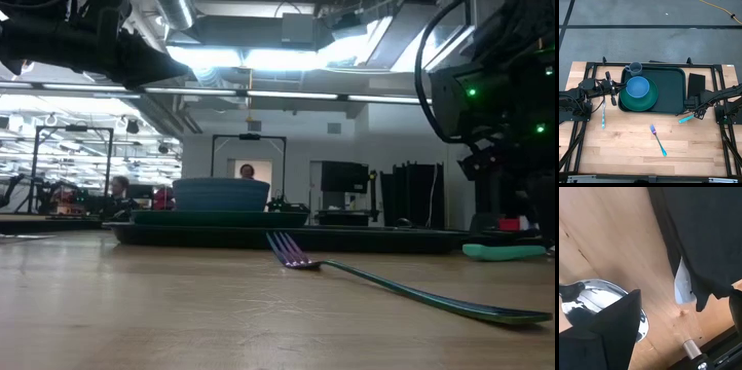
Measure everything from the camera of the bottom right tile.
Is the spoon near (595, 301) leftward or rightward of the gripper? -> It's left for the spoon near (595, 301).
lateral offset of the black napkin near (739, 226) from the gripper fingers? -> 4.1 cm to the right, more or less.
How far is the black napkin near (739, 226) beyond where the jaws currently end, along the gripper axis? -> Roughly 3.2 cm.
